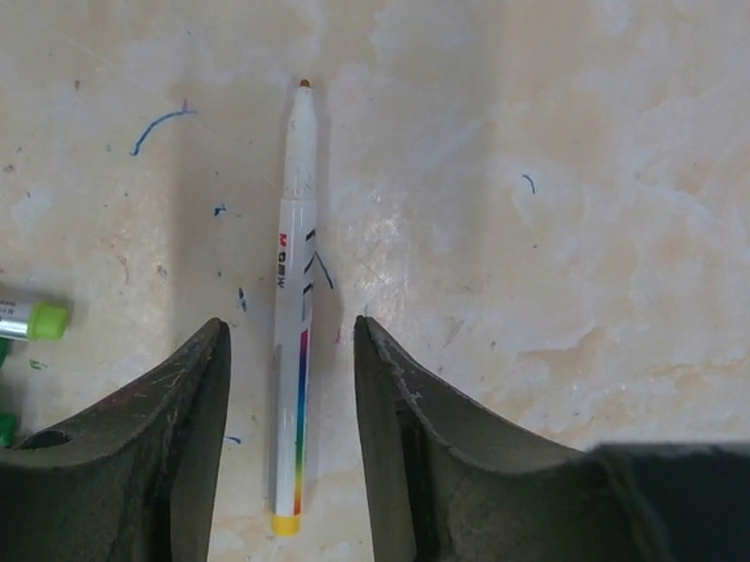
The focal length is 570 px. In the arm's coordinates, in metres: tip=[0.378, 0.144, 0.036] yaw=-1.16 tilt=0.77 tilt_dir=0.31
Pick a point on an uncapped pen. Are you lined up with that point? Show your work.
Uncapped pen: at (294, 313)
Spot straight below the gripper: (288, 316)
Error right in the picture ≈ 0.002 m
Error up in the picture ≈ 0.001 m
Picture right, in the arm's axes = (cos(yaw), sin(yaw)) = (cos(-1.16), sin(-1.16)) = (0.399, -0.917)
Picture up, in the arm's axes = (-sin(yaw), cos(yaw)) = (0.917, 0.399)
Move = error right × picture right + error up × picture up = 0.002 × (0.399, -0.917) + 0.001 × (0.917, 0.399) = (0.002, -0.001) m
Goal = tip + move = (0.378, 0.144) + (0.002, -0.001) = (0.380, 0.143) m
Length of the move = √(0.002² + (-0.001)²) = 0.002 m
Lined up (within 0.02 m)? 0.002 < 0.02, so yes
